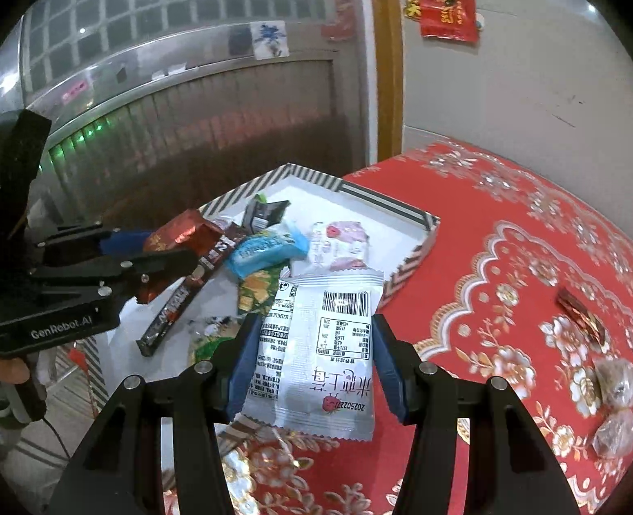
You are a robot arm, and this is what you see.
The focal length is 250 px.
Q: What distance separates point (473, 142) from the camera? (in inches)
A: Roughly 20.2 in.
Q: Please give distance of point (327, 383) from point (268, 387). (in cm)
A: Straight line: 2.6 cm.
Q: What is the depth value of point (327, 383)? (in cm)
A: It's 9.6 cm away.
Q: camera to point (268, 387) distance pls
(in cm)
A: 9.8 cm from the camera.
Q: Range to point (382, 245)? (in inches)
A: 9.8 in from the camera.
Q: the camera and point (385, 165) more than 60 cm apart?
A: No
